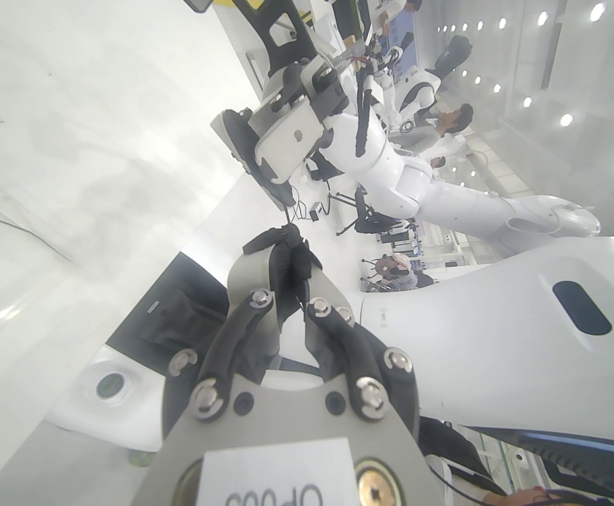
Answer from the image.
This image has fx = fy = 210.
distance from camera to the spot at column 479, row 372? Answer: 28.2 cm
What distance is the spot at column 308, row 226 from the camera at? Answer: 226.5 cm
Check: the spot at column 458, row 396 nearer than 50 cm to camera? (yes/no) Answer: yes
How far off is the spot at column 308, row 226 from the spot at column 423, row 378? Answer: 200.0 cm
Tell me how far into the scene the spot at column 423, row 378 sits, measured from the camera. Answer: 31.7 cm
